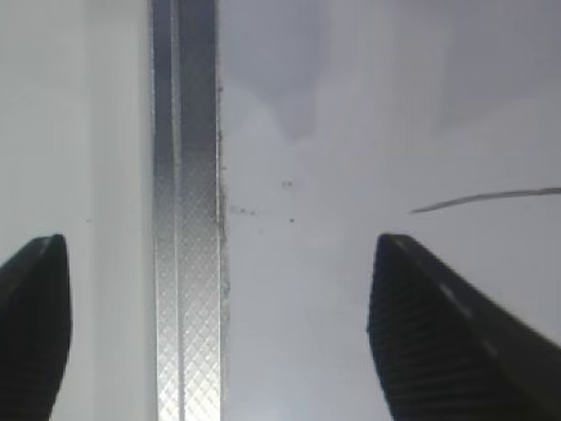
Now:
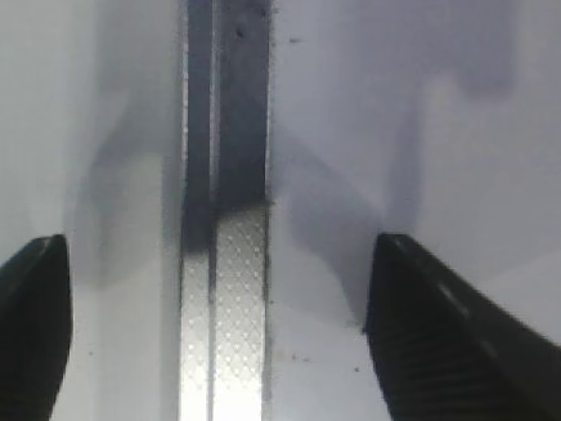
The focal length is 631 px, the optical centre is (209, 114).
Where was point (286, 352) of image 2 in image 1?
[237, 210]
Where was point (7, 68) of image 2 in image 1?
out of view
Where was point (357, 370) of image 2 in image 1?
[293, 223]
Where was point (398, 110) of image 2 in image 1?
[315, 17]
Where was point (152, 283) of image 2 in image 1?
[131, 161]
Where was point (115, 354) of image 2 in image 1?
[104, 218]
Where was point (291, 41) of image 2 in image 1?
out of view
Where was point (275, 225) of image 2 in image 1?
[225, 109]
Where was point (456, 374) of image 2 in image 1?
on the gripper
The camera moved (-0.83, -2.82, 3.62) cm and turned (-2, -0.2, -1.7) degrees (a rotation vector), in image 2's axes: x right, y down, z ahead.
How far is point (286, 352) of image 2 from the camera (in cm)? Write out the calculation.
Same point in image 1: (237, 210)
Lens distortion: small
Without the rotation = (237, 210) rotated by (2, 0.2, 1.7) degrees = (237, 188)
Shift in y = 188 - 352 = -164 px
Pixels from centre = 188 - 114 = 74 px
Depth = (focal length * move down - pixels from centre * move ahead) / shift = (631 * (-2.82) - 74 * 3.62) / (-164) = (-1779.42 - 267.88) / (-164) = -2047.3 / (-164) = 12.5 cm
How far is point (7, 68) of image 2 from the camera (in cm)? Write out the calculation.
Same point in image 1: out of view, so can't triangulate
Depth by eye ~ 11.9 cm
